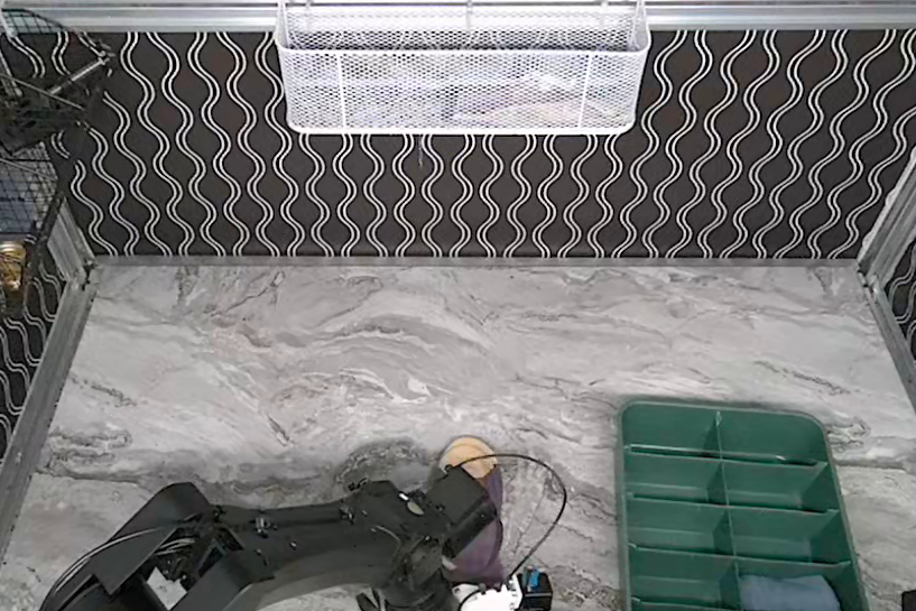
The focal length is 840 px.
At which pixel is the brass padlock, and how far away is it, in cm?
(10, 257), 83.4 cm
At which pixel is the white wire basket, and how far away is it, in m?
(342, 58), 0.872 m
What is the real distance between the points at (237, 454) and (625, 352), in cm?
52.7
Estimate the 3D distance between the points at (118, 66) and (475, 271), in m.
0.544
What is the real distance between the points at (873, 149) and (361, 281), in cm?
71.6
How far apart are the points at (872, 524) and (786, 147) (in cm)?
49.7
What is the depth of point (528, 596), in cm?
78.5
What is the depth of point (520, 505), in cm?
98.6
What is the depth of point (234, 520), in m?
0.535
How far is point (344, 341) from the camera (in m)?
1.137
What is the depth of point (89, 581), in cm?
50.2
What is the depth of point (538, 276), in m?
1.211
